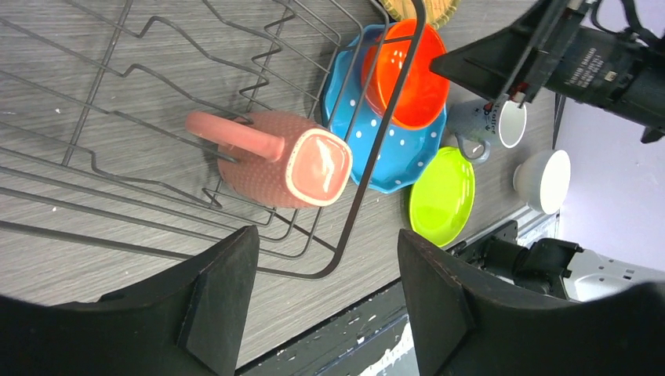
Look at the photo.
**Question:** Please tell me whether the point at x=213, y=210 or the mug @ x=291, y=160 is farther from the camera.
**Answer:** The point at x=213, y=210.

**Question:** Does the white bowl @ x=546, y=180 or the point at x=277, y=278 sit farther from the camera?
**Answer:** The white bowl @ x=546, y=180.

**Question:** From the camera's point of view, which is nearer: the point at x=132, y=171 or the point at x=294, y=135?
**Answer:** The point at x=294, y=135.

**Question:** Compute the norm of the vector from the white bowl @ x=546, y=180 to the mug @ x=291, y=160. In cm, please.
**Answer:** 56.0 centimetres.

